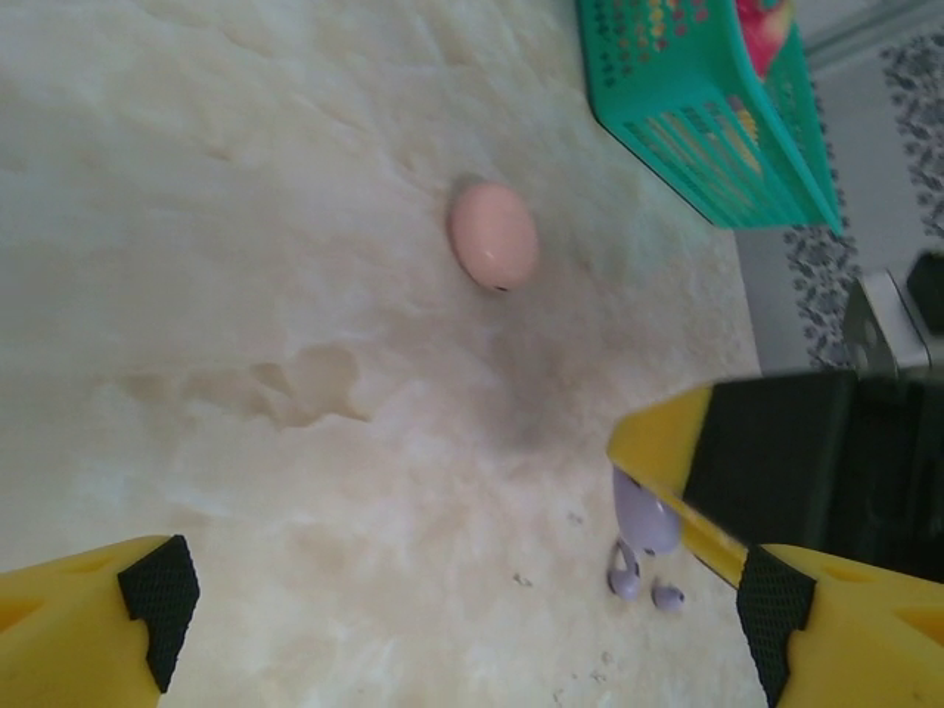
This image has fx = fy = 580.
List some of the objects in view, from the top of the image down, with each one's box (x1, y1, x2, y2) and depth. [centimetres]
- green plastic basket: [577, 0, 841, 233], 35.8 cm
- pink egg: [450, 183, 538, 292], 25.0 cm
- purple toy: [608, 468, 684, 609], 18.9 cm

